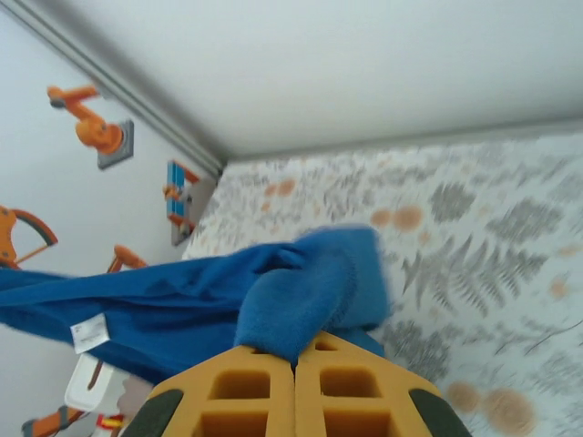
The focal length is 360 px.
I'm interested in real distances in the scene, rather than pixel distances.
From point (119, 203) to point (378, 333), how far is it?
59.3 centimetres

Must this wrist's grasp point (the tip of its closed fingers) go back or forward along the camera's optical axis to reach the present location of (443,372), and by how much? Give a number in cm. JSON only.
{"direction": "forward", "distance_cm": 28.7}

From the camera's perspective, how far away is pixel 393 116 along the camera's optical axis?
567 mm

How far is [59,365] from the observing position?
2.225 feet

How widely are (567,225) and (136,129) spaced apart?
2.533 feet

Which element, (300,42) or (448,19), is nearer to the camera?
(448,19)

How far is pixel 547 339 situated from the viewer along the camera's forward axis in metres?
0.344

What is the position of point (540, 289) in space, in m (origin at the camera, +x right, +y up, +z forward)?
(0.257, -0.074, 0.368)

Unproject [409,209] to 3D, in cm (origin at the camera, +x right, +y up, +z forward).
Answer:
(16.6, 1.1, 50.7)

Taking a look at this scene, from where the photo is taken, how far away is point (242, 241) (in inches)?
27.11

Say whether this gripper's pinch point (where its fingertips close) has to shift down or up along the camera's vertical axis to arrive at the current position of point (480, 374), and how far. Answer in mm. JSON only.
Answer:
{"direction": "down", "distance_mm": 125}

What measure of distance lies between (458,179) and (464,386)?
0.261 metres

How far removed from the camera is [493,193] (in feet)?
1.472

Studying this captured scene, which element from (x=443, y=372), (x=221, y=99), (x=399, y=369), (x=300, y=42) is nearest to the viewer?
(x=399, y=369)

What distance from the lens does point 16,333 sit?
2.057ft

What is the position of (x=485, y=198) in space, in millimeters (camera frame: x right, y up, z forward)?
(244, 25, 451)

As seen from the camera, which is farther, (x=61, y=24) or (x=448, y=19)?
(x=61, y=24)

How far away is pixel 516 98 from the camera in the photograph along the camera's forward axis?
1.494ft

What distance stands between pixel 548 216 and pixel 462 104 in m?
0.191

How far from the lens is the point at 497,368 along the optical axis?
355 millimetres

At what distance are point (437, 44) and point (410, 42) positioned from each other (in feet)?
0.107

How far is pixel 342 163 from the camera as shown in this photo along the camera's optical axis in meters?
0.636

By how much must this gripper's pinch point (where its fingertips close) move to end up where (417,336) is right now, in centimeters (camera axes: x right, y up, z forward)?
(14.5, -10.4, 32.1)

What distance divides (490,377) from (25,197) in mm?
753

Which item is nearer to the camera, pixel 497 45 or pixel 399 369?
pixel 399 369

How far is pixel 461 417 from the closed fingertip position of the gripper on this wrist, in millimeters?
348

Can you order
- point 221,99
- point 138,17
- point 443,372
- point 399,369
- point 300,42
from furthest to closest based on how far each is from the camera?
point 221,99
point 138,17
point 300,42
point 443,372
point 399,369
